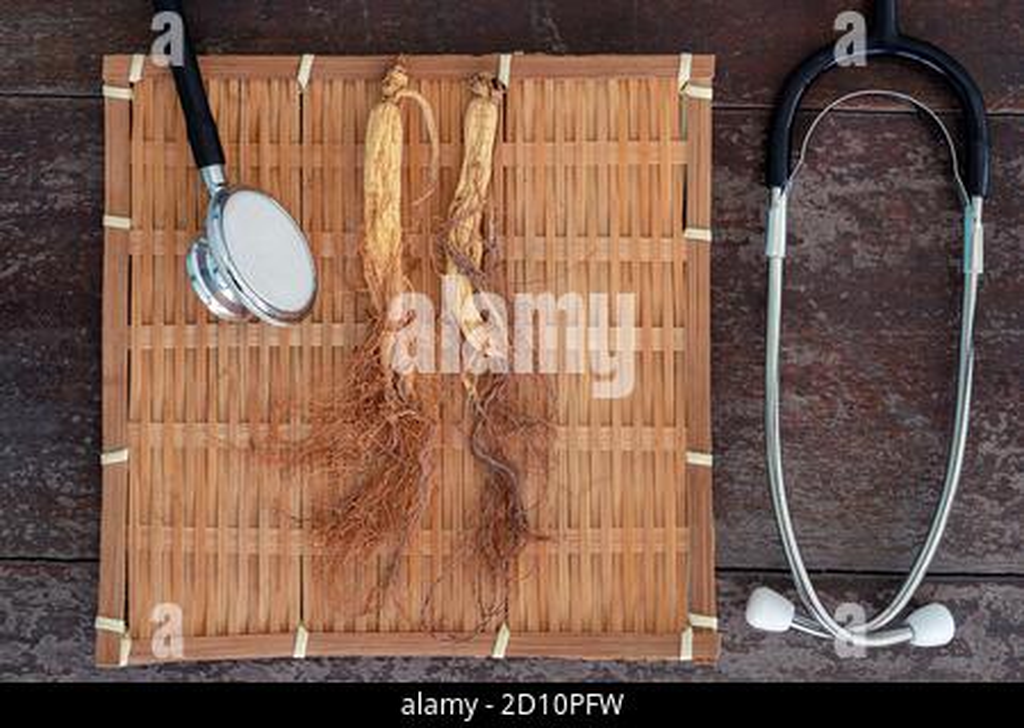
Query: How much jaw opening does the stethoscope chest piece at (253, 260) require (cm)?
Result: 4.6 centimeters
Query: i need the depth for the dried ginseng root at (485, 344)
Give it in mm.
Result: 460 millimeters
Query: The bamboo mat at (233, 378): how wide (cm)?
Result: 20.2 centimeters
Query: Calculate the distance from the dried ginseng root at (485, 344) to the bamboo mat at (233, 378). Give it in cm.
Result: 8.2 centimeters
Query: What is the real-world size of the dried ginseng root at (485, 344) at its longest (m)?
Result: 0.166 meters
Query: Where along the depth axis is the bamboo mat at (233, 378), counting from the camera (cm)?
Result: 47.0 centimeters
